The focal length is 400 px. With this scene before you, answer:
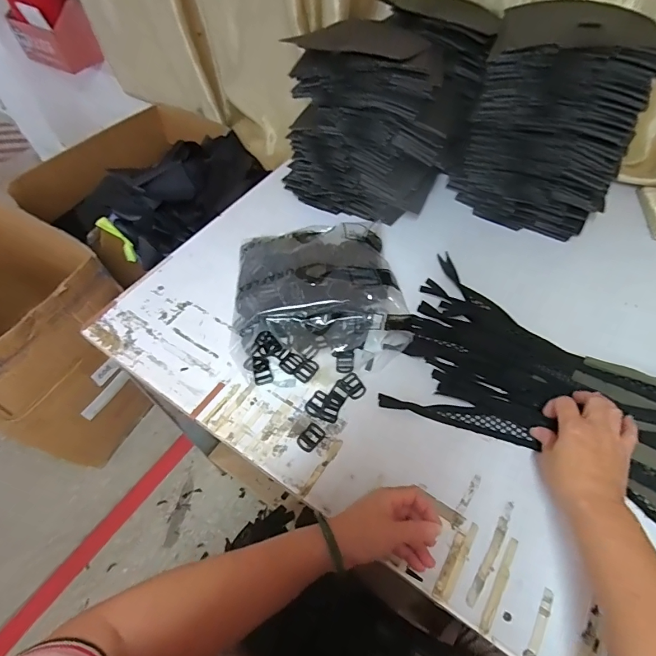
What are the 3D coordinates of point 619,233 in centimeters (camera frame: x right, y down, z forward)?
(52.0, -16.8, 72.1)

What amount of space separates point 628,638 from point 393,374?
349mm

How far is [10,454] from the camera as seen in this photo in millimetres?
1296

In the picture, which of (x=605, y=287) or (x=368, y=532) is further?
(x=605, y=287)

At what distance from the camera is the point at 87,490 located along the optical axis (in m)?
1.222

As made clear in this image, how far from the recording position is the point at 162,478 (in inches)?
48.23

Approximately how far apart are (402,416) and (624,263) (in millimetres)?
484

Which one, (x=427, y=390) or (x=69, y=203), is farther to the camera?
(x=69, y=203)

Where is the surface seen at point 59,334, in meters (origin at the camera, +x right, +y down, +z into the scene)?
(-0.633, 0.016, 0.951)

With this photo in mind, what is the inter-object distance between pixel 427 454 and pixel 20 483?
135.2cm

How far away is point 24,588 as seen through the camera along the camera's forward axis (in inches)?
43.19

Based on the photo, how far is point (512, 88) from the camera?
0.575 m

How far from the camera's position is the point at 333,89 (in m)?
0.619

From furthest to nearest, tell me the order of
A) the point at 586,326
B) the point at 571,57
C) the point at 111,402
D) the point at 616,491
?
the point at 111,402 > the point at 586,326 > the point at 571,57 > the point at 616,491

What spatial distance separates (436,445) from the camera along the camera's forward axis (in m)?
0.520

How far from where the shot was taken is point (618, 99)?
21.94 inches

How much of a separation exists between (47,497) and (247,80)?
138.3cm

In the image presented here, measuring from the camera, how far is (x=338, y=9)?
2.651 feet

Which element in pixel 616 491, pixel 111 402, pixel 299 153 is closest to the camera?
pixel 616 491

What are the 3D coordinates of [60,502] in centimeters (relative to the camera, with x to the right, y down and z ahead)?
(-80.8, 52.9, 122.1)

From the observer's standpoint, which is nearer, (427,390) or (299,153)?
(427,390)

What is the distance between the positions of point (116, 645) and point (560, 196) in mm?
791

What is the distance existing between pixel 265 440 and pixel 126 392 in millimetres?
840
